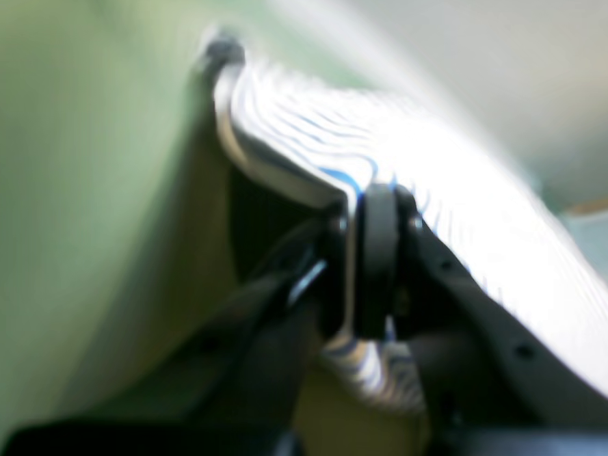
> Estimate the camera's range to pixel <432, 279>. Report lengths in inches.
3.1 in.
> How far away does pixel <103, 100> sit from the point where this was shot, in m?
Close to 0.303 m.
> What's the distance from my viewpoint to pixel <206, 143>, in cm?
Looks like 32.9 cm.
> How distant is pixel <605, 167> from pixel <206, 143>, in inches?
~22.8 in
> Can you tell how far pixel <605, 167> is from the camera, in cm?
51.1 cm from the camera.
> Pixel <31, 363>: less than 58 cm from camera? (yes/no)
yes
